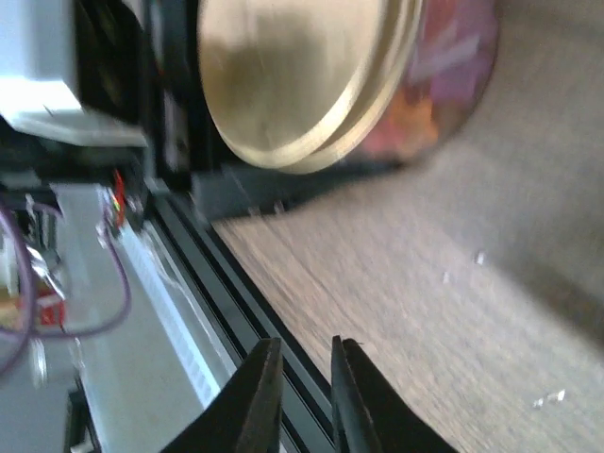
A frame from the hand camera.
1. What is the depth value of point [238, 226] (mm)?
245 millimetres
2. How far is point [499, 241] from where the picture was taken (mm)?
125 millimetres
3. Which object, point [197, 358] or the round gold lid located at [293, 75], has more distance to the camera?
Point [197, 358]
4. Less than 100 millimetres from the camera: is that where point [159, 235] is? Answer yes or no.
No
